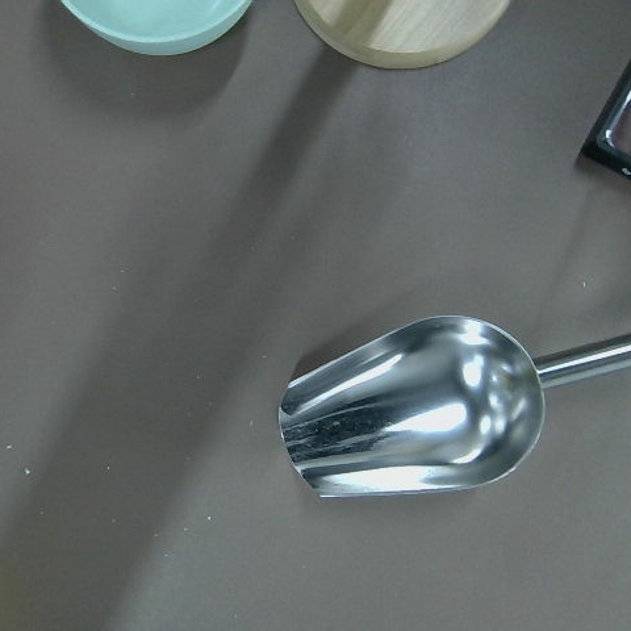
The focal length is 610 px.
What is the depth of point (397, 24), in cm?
38.2
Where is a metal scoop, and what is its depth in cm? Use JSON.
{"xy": [433, 406], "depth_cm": 35.2}
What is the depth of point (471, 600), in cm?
36.9
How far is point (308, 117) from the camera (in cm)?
39.0
